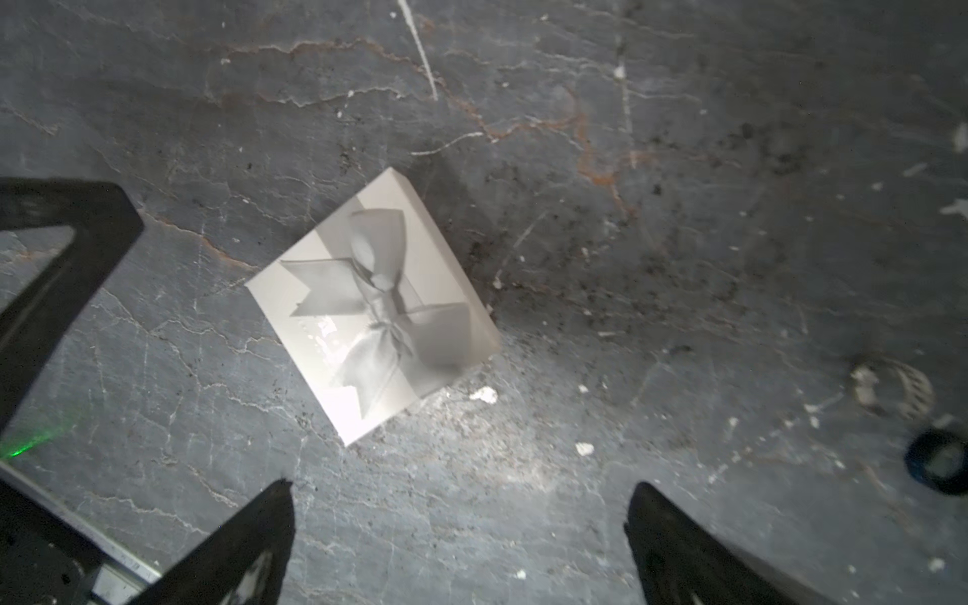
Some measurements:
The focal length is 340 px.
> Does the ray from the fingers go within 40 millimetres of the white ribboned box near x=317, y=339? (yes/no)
No
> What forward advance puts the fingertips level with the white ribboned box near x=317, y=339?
46 millimetres
